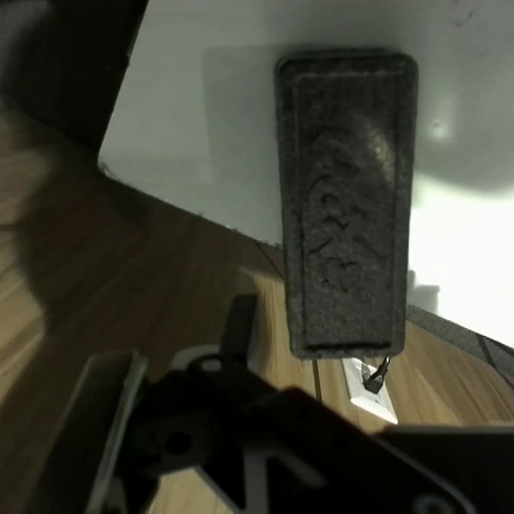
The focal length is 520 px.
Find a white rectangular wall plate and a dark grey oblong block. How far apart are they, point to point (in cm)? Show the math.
White rectangular wall plate: at (374, 404), depth ~ 77.6 cm
Dark grey oblong block: at (346, 206), depth ~ 19.9 cm
Offset across the image ~ 25.1 cm
Depth offset = 77.6 - 19.9 = 57.7 cm
Total distance = sqrt(offset across the image**2 + depth offset**2) = sqrt(25.1**2 + 57.7**2) = 62.9 cm
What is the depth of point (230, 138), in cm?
22.1
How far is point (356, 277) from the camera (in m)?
0.211
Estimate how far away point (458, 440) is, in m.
0.093
